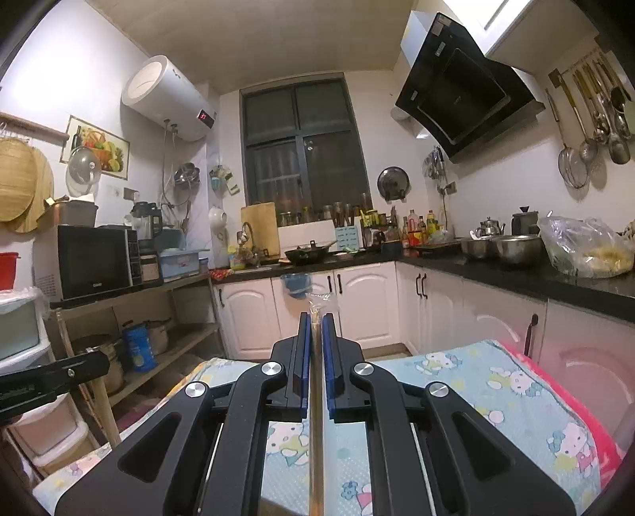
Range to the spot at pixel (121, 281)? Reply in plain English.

The camera sees the spot at pixel (121, 281) at a depth of 79.7 centimeters.

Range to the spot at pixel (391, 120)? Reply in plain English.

The camera sees the spot at pixel (391, 120) at a depth of 202.7 centimeters.

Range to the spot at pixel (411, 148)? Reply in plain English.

The camera sees the spot at pixel (411, 148) at a depth of 201.1 centimeters.

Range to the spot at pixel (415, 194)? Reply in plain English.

The camera sees the spot at pixel (415, 194) at a depth of 201.8 centimeters.

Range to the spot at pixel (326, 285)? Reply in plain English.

The camera sees the spot at pixel (326, 285) at a depth of 157.8 centimeters.

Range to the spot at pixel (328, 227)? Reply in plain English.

The camera sees the spot at pixel (328, 227) at a depth of 211.9 centimeters.

